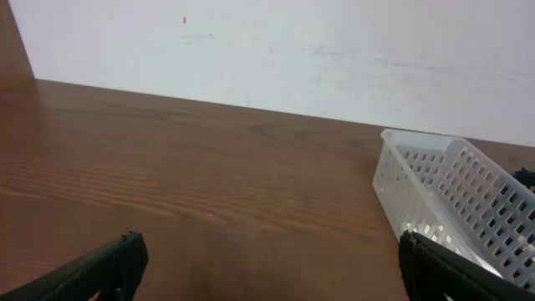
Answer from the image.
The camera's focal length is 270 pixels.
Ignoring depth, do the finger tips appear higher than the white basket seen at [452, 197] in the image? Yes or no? No.
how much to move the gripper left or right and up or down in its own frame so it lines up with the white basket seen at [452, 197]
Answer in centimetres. right: 26.6, down: 16.1
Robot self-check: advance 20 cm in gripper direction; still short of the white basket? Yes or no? Yes.
